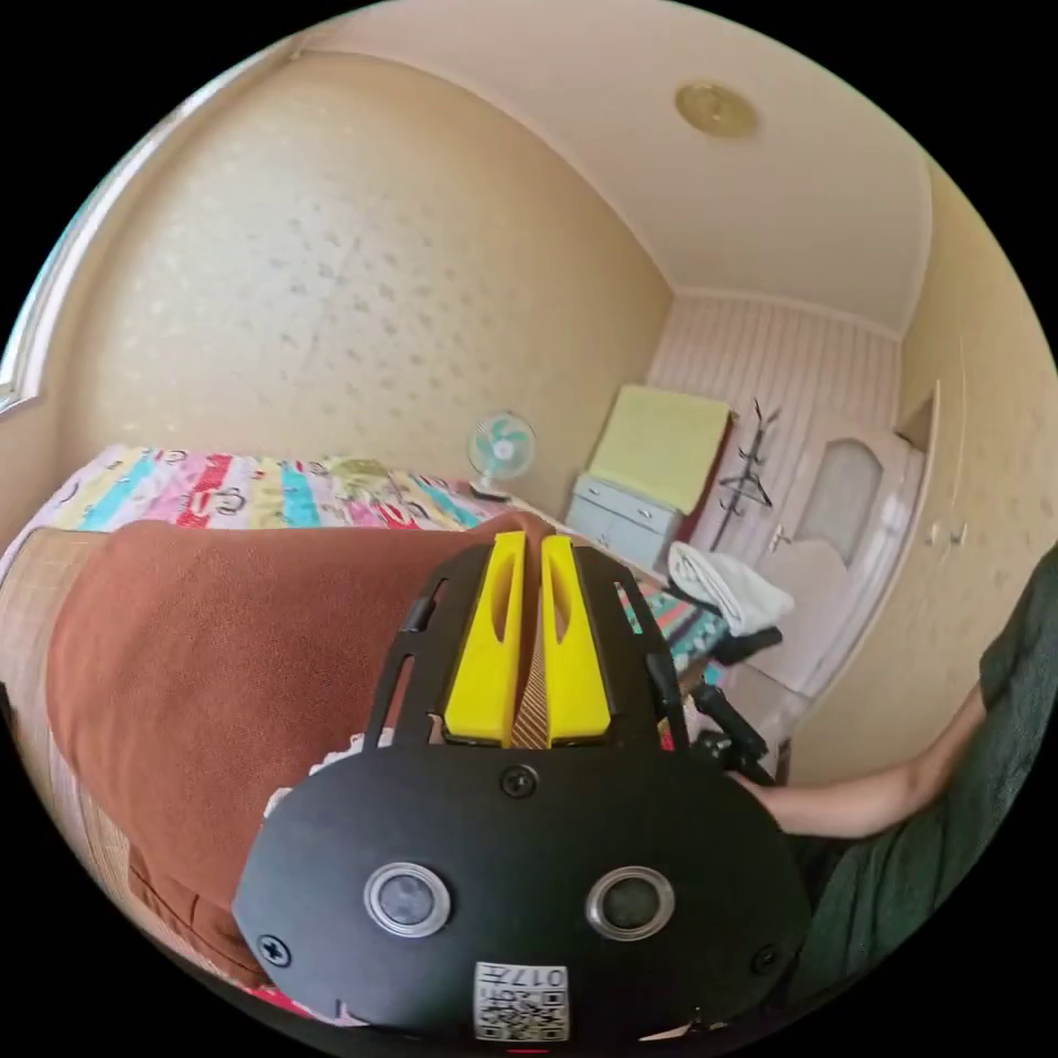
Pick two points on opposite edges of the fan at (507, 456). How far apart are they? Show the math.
Real size ≈ 42.6 cm
Edges: (468, 456), (533, 456)
Size in the image = 533 − 468 = 65 px
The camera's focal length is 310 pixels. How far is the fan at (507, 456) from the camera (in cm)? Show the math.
Depth = focal length × real size / size in the image = 310 × 42.6 / 65 = 203.2 cm
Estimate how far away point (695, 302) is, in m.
2.633
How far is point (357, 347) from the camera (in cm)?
141.2
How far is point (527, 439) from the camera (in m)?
1.937
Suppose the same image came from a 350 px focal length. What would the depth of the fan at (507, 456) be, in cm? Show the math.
Depth = focal length × real size / size in the image = 350 × 42.6 / 65 = 229.4 cm
